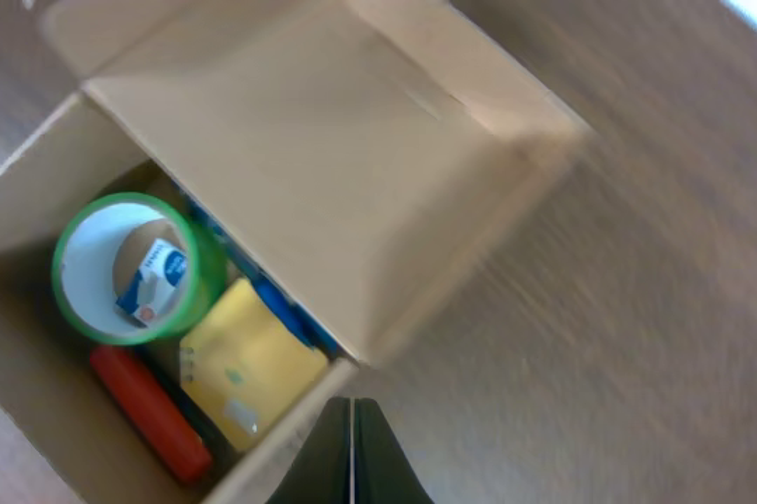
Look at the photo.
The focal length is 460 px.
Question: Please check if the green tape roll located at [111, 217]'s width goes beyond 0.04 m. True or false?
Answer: True.

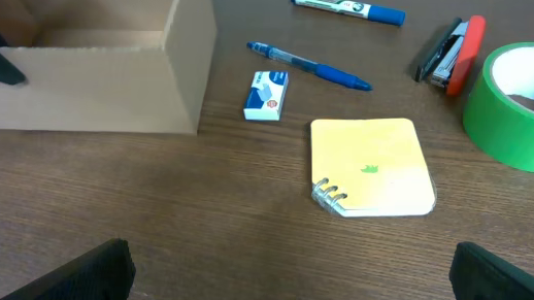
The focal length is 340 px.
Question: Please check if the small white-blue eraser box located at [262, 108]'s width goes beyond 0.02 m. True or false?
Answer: True.

